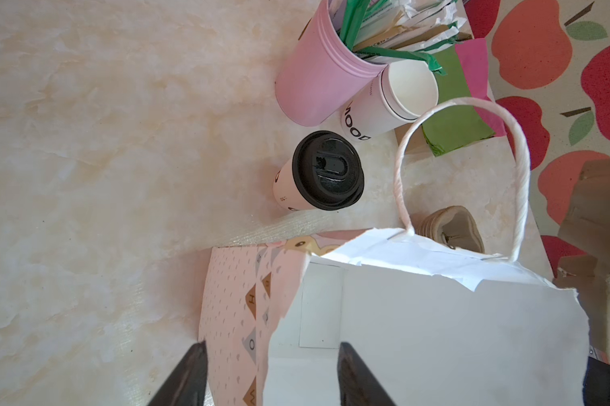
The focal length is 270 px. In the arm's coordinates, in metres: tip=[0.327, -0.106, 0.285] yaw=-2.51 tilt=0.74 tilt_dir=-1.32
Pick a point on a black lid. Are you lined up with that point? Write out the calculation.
Black lid: pixel (327, 161)
Spot straight below the gripper: (199, 289)
Error right in the image ≈ 0.120 m
Error up in the image ≈ 0.134 m
Image right, in the arm's axes = (cos(yaw), sin(yaw)) = (cos(-2.51), sin(-2.51)) = (-0.807, -0.590)
Image up, in the arm's axes = (-sin(yaw), cos(yaw)) = (0.590, -0.807)
Move = error right × image right + error up × image up = 0.120 × (-0.807, -0.590) + 0.134 × (0.590, -0.807) = (-0.018, -0.179) m
New position = tip + move = (0.327, -0.106) + (-0.018, -0.179) = (0.309, -0.285) m
Length of the move = √((-0.018)² + (-0.179)²) = 0.180 m
Lined up (within 0.02 m)? 0.180 ≥ 0.02, so no
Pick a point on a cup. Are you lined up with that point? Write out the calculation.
Cup: pixel (399, 94)
Spot straight below the gripper: (199, 289)
Error right in the image ≈ 0.232 m
Error up in the image ≈ 0.233 m
Image right, in the arm's axes = (cos(yaw), sin(yaw)) = (cos(-2.51), sin(-2.51)) = (-0.807, -0.590)
Image up, in the arm's axes = (-sin(yaw), cos(yaw)) = (0.590, -0.807)
Move = error right × image right + error up × image up = 0.232 × (-0.807, -0.590) + 0.233 × (0.590, -0.807) = (-0.050, -0.325) m
New position = tip + move = (0.327, -0.106) + (-0.050, -0.325) = (0.277, -0.431) m
Length of the move = √((-0.050)² + (-0.325)²) = 0.329 m
Lined up (within 0.02 m)? 0.329 ≥ 0.02, so no
